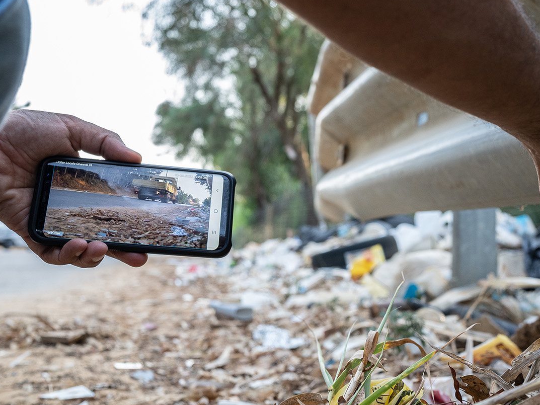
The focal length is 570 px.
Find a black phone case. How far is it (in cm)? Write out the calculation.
Pixel: (124, 247)
Opposite edges: (32, 202), (232, 228)
Span in the image = √((232 - 32)² + (228 - 202)²) = 202 px
Actual span ≈ 15.3 cm
Depth = focal length × actual span / span in the image = 570 × 15.3 / 202 = 43.2 cm
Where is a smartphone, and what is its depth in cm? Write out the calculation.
Pixel: (134, 207)
Opposite edges: (34, 197), (232, 215)
Span in the image = √((232 - 34)² + (215 - 197)²) = 199 px
Actual span ≈ 15.4 cm
Depth = focal length × actual span / span in the image = 570 × 15.4 / 199 = 44.1 cm
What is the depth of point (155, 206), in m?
0.44
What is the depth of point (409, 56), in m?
0.26
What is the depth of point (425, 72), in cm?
26.5
